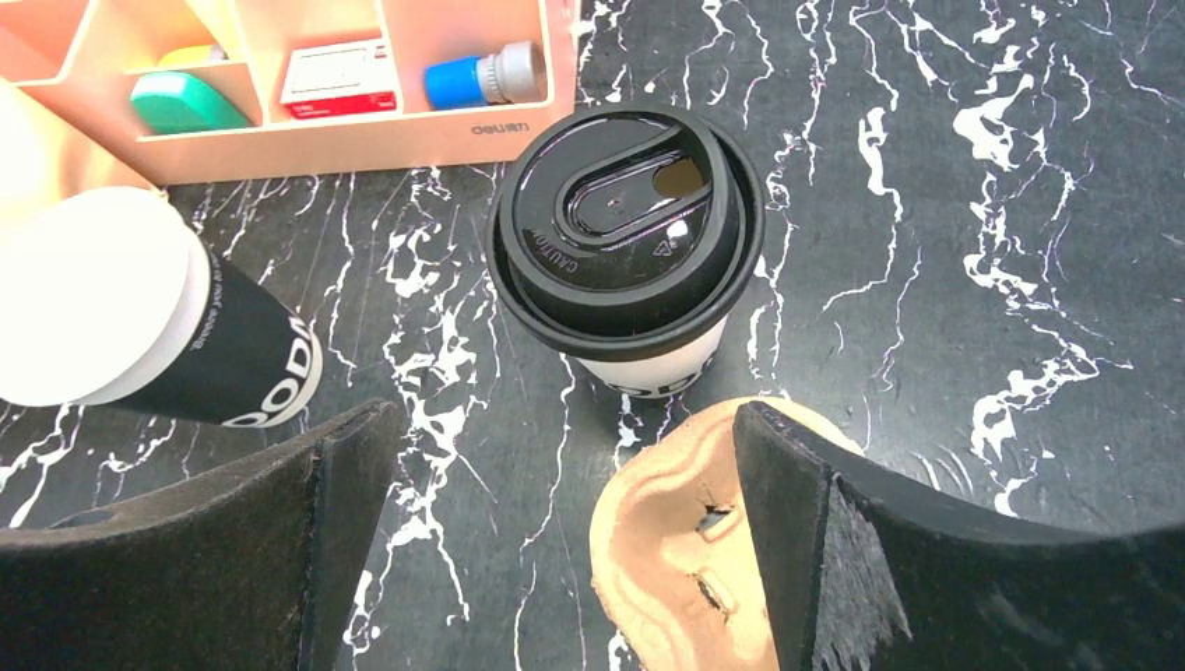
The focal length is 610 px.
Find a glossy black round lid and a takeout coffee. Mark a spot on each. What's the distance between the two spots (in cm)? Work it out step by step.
Glossy black round lid: pixel (615, 210), depth ≈ 18.0 cm
Takeout coffee: pixel (629, 273), depth ≈ 17.2 cm
Difference in the image plane ≈ 2.0 cm
Depth difference = 18.0 − 17.2 = 0.8 cm
Distance = √(difference in the image plane² + depth difference²) = √(2.0² + 0.8²) = 2.2 cm
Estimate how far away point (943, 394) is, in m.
0.261
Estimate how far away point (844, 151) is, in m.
0.310
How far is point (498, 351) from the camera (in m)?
0.306
